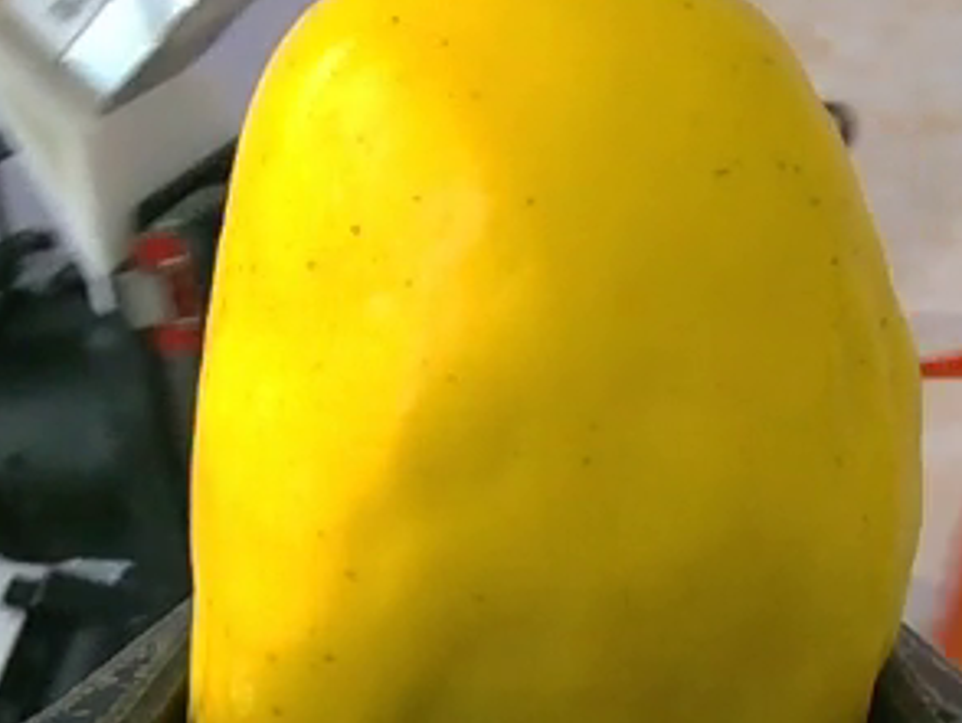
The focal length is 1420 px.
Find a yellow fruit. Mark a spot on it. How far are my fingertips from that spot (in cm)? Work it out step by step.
Where the fingertips would meet: pixel (542, 627), depth ≈ 14.9 cm
Yellow fruit: pixel (554, 430), depth ≈ 9.6 cm
Ahead = object depth − fingertip depth = 9.6 − 14.9 = -5.3 cm
Right of the fingertips ≈ 0.2 cm
Down from the fingertips ≈ -2.1 cm
Total distance = √(ahead² + right² + down²) = √((-5.3)² + 0.2² + (-2.1)²) = 5.7 cm
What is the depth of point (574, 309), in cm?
9.5
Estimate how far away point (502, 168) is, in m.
0.094
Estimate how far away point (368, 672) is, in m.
0.099
